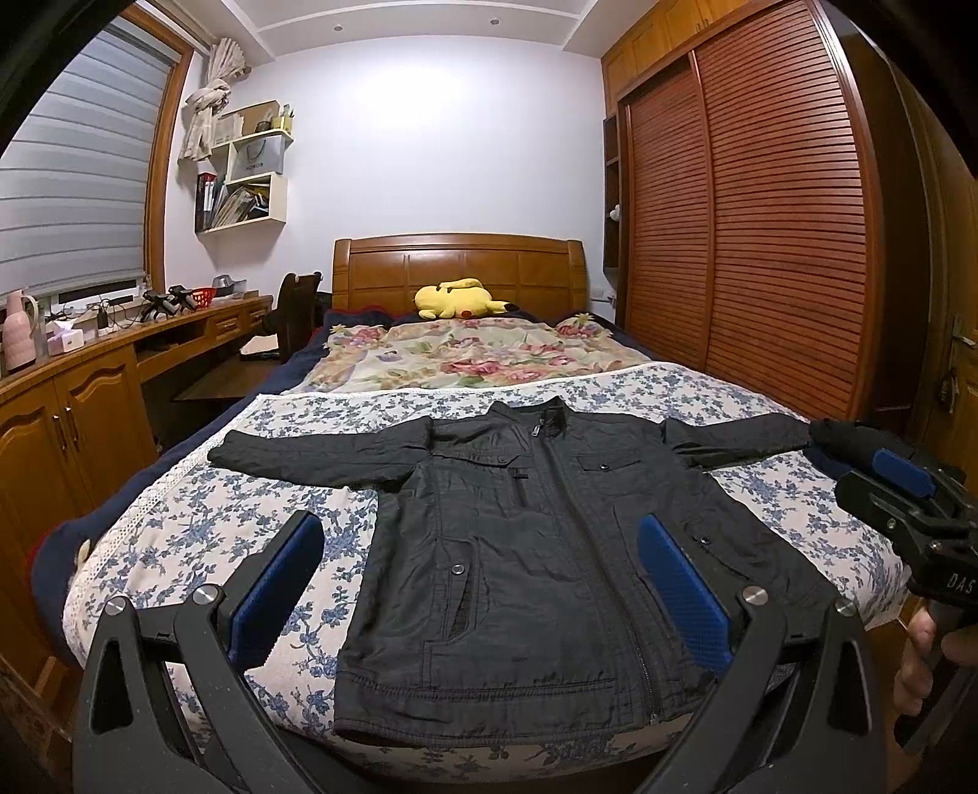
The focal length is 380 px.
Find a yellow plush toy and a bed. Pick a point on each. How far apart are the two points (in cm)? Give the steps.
Yellow plush toy: pixel (456, 300), depth ~ 176.4 cm
Bed: pixel (184, 526), depth ~ 39.6 cm
Offset in the image plane ~ 76.7 cm
Depth offset = 176.4 - 39.6 = 136.8 cm
Total distance = sqrt(offset in the image plane**2 + depth offset**2) = sqrt(76.7**2 + 136.8**2) = 156.8 cm
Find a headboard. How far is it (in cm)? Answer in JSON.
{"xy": [459, 269], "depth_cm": 188.7}
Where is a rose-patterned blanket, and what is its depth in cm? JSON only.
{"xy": [465, 355], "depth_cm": 135.3}
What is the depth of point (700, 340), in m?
1.169
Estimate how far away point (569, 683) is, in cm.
21.5
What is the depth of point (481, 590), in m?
0.308
